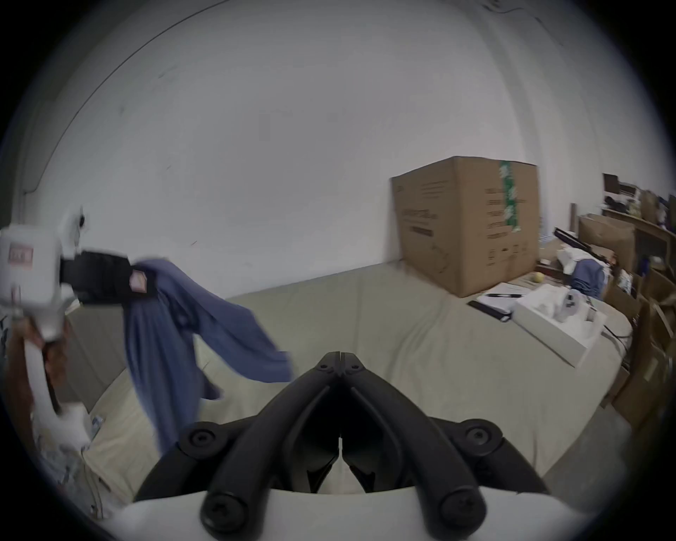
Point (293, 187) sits 103.0 centimeters from the camera.
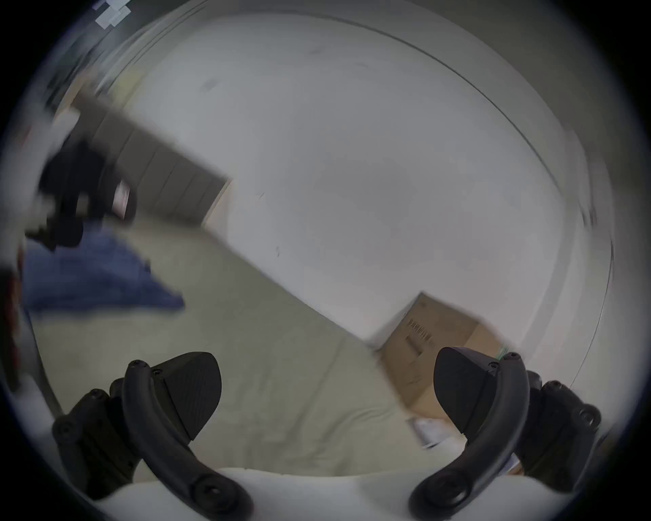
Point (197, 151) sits 122.0 centimeters from the camera.
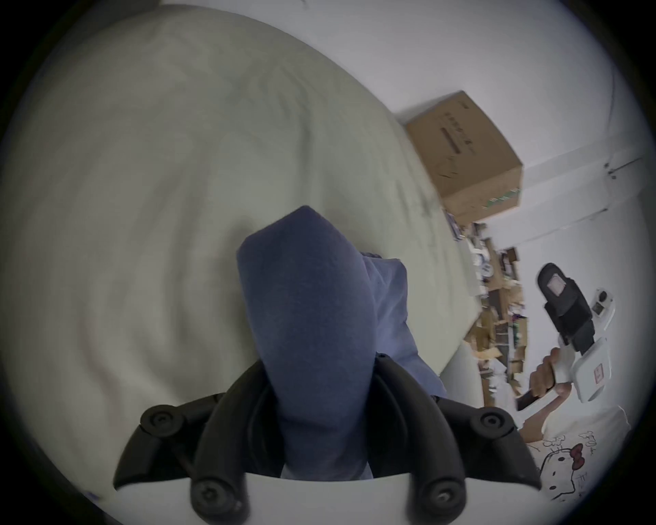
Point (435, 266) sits 43.2 centimeters from the camera.
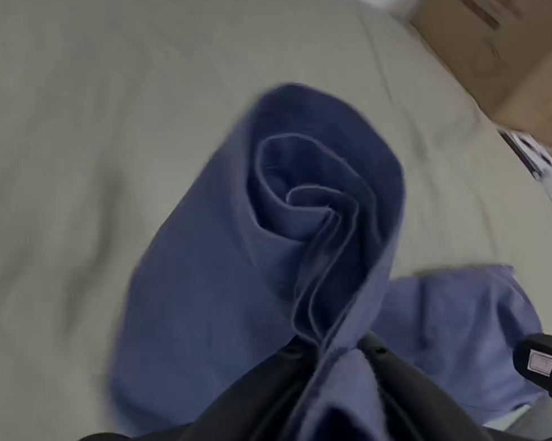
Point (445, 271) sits 33.1 centimeters from the camera.
